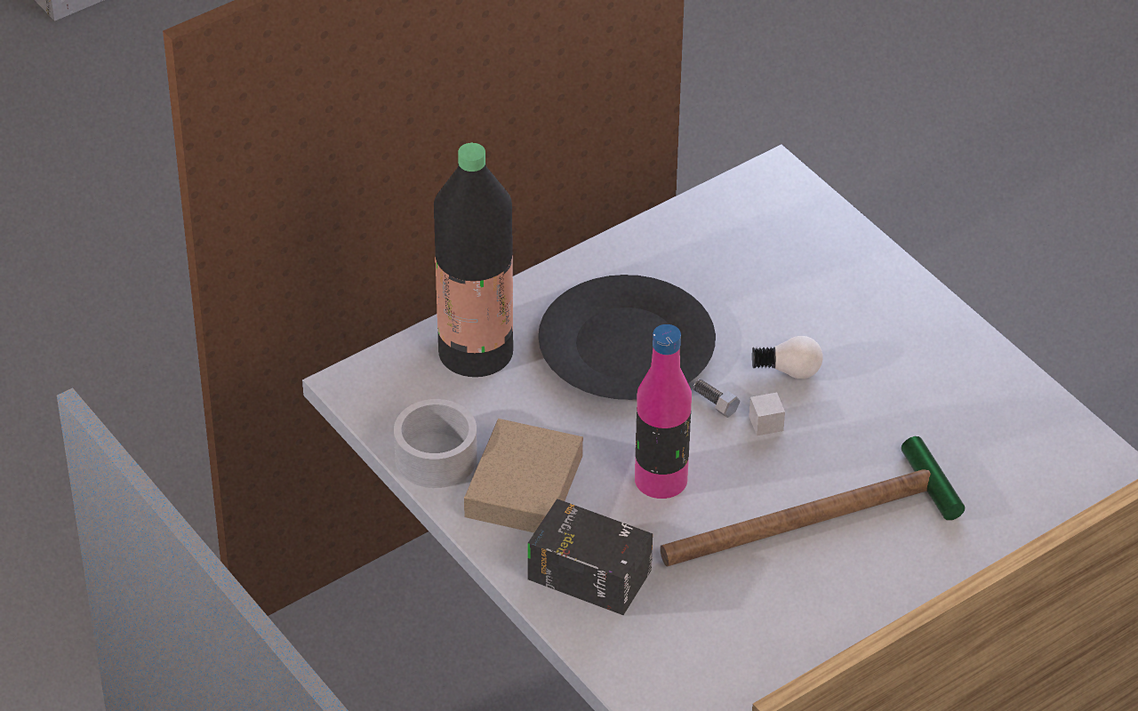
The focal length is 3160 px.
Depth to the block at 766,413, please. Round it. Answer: 3.6 m
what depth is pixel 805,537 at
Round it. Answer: 3.5 m
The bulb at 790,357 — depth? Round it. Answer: 3.6 m
